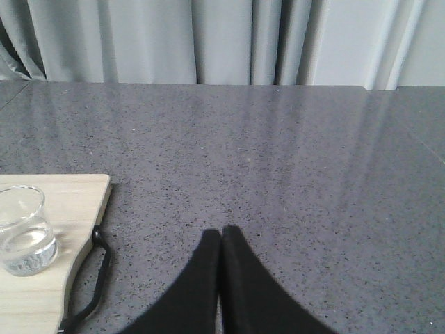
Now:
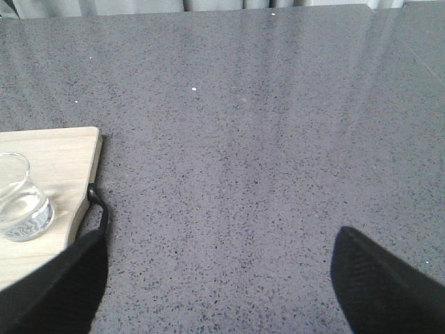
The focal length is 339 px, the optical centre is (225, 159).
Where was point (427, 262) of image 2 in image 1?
[431, 323]
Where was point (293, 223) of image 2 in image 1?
[295, 276]
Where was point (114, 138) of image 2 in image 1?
[123, 187]
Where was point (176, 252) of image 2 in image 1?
hidden
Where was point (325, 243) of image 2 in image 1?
[327, 298]
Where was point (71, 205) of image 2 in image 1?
[76, 244]
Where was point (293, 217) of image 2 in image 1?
[295, 270]
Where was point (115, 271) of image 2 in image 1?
[112, 313]
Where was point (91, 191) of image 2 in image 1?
[96, 232]
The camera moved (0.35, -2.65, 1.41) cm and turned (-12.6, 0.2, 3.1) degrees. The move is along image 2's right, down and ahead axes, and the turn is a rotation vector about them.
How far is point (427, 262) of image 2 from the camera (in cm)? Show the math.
Match in image 1: (431, 323)
Lens distortion: small
With the camera's turn undone = (431, 323) rotated by (12.6, -0.2, -3.1) degrees = (421, 228)
Shift in y = 228 - 262 = -34 px
Pixels from centre = 228 - 159 = 69 px
Depth = (focal length * move down - pixels from centre * move ahead) / shift = (339 * (-2.65) - 69 * 1.41) / (-34) = (-898.35 - 97.29) / (-34) = -995.64 / (-34) = 29.3 cm
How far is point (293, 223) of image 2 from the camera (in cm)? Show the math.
Match in image 1: (295, 276)
Lens distortion: small
With the camera's turn undone = (295, 276) rotated by (12.6, -0.2, -3.1) degrees = (294, 194)
Shift in y = 194 - 223 = -29 px
Pixels from centre = 194 - 159 = 35 px
Depth = (focal length * move down - pixels from centre * move ahead) / shift = (339 * (-2.65) - 35 * 1.41) / (-29) = (-898.35 - 49.35) / (-29) = -947.7 / (-29) = 32.7 cm
